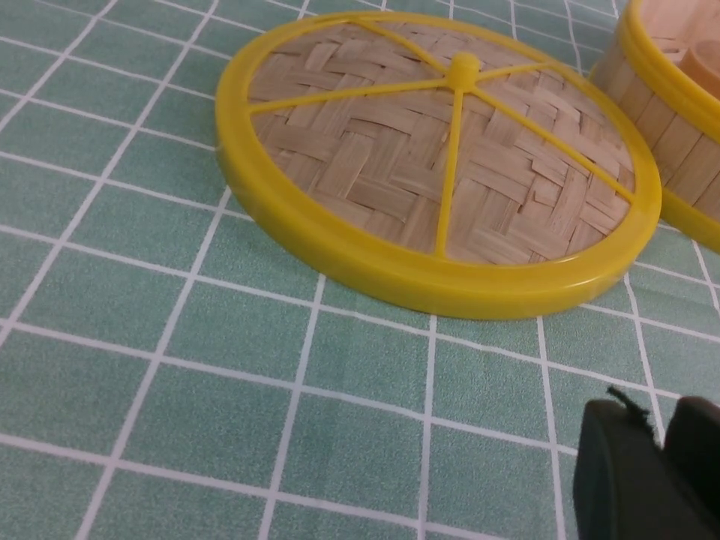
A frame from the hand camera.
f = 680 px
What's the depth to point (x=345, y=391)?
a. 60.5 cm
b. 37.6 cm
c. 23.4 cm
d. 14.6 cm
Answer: c. 23.4 cm
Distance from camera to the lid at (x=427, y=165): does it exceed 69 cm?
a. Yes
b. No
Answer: b. No
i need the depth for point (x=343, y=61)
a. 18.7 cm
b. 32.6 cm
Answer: b. 32.6 cm
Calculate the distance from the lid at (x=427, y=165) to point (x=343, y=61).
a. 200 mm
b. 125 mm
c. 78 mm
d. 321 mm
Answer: c. 78 mm
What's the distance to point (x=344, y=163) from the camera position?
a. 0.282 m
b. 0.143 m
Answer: a. 0.282 m
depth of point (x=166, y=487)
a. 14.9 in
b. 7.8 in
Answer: b. 7.8 in
